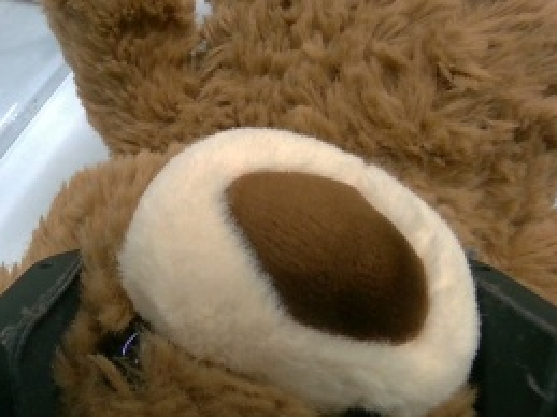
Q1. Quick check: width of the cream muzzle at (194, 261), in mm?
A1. 62

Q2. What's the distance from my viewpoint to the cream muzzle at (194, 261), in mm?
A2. 77

